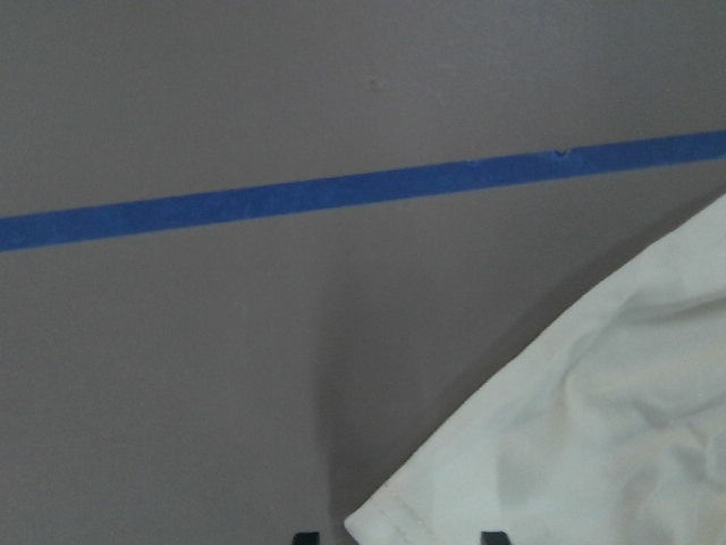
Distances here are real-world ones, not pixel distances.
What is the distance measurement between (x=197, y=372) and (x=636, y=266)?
0.487 feet

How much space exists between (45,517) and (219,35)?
15.5cm

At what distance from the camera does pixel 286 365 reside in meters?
0.167

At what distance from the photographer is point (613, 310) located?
0.177 meters

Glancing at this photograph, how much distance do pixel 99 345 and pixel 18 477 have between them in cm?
4.5

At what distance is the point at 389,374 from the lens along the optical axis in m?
0.171

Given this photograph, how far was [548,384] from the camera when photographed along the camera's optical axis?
0.174 m

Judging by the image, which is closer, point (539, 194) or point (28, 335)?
point (28, 335)

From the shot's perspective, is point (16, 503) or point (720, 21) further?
point (720, 21)

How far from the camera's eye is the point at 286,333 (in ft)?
0.547

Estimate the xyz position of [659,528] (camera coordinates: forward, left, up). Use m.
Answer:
(0.178, -0.101, -0.086)

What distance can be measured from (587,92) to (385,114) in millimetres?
72

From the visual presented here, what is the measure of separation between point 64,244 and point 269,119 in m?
0.073

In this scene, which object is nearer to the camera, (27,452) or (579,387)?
(27,452)

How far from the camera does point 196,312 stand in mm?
163

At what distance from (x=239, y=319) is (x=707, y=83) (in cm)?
18.4

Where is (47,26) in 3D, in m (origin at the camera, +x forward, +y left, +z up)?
(0.158, 0.096, 0.075)

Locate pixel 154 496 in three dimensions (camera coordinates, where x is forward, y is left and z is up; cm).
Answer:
(16.1, 6.4, -6.7)

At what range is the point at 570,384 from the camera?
0.176 m

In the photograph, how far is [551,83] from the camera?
18.0 cm

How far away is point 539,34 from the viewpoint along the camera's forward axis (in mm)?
180
